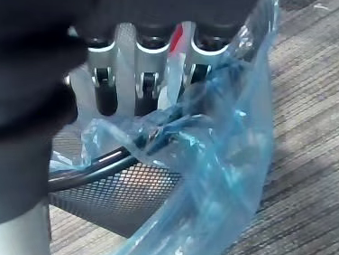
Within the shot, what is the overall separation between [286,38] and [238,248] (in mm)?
318

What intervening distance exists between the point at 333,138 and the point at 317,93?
0.069m

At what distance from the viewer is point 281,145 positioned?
0.361 m

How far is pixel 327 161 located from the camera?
1.108 ft

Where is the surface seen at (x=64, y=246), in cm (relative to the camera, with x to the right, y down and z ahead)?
(-14.1, 16.1, 33.7)

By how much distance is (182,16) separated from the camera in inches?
2.87

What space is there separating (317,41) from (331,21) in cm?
4.4

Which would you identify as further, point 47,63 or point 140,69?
point 140,69

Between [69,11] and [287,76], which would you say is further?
[287,76]

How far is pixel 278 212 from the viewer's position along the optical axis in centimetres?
31.3

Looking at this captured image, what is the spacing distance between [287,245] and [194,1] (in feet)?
0.950

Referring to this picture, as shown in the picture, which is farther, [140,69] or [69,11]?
[140,69]

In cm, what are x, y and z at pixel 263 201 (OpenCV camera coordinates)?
(10.4, 8.4, 32.4)

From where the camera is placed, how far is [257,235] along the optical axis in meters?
0.300

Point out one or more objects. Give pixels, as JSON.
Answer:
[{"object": "small bin", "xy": [128, 190]}]

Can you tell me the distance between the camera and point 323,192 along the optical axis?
0.318 m

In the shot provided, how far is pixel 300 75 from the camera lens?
0.416 m

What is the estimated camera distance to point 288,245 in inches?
11.38
